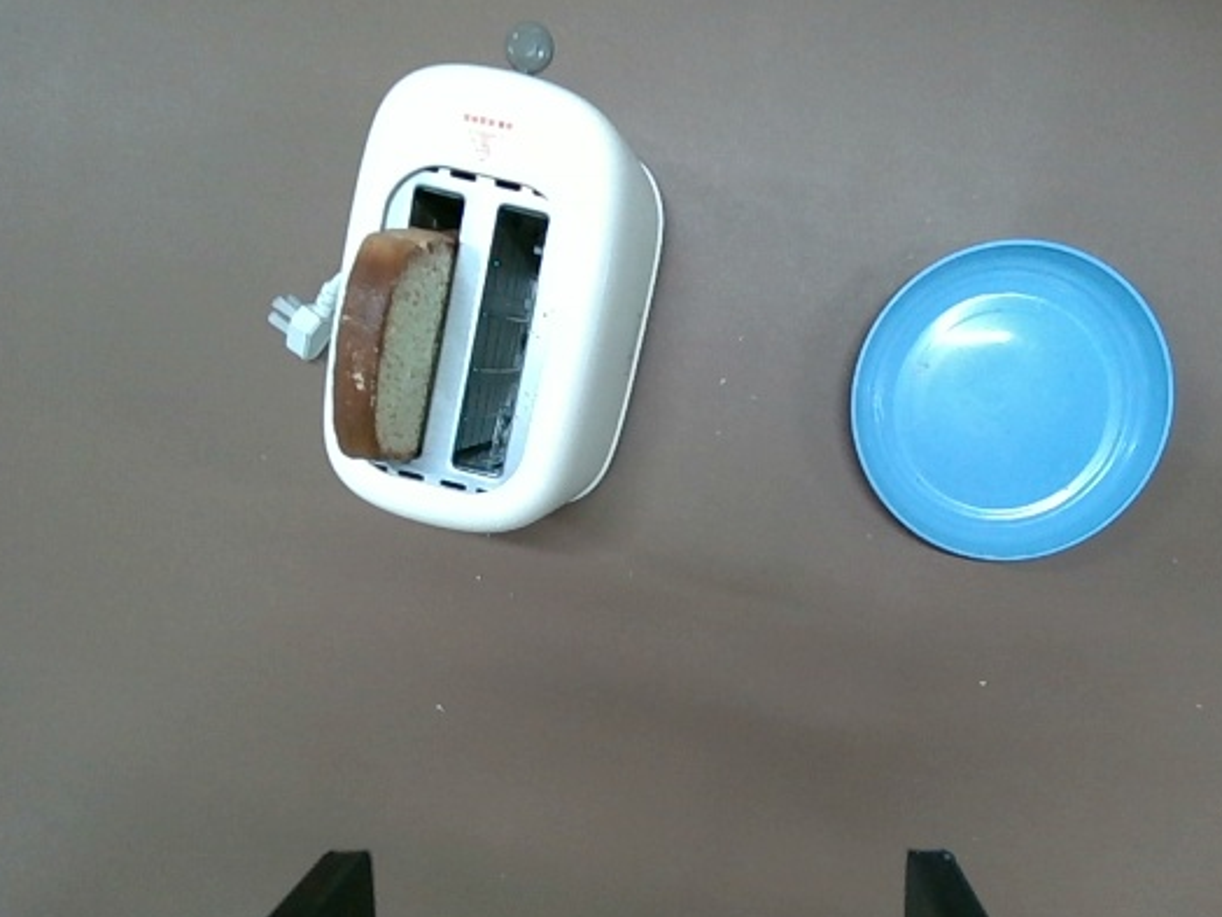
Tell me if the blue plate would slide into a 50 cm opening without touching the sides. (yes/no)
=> Yes.
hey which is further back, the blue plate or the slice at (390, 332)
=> The blue plate, by depth.
